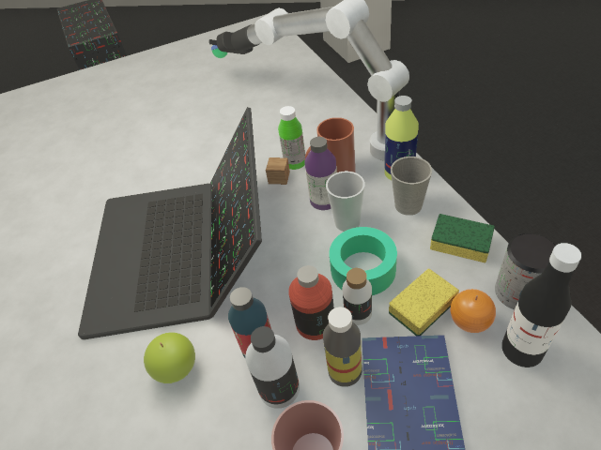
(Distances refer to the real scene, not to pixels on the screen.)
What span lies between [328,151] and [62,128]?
2.420 ft

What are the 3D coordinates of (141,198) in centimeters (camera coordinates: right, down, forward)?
(-32.5, -5.5, 103.2)

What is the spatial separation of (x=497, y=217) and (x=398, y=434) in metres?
1.586

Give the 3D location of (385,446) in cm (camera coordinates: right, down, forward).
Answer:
(11.3, 29.5, 65.7)

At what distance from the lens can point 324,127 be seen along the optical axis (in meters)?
0.987

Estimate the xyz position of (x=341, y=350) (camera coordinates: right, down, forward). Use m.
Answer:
(0.054, 0.163, 0.648)

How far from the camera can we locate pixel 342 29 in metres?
0.897

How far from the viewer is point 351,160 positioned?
3.241 feet

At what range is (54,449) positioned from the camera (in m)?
0.717

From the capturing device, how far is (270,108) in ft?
3.998

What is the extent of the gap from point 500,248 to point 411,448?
38.8 cm

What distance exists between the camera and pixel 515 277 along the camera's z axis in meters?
0.727

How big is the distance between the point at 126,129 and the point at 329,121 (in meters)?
0.535

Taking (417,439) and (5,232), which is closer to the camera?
(417,439)

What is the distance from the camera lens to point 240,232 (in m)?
0.772

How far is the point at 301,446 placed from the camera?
2.215 feet

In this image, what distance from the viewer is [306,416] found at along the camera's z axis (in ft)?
2.165

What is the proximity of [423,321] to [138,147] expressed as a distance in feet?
2.531

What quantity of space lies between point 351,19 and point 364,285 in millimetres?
478
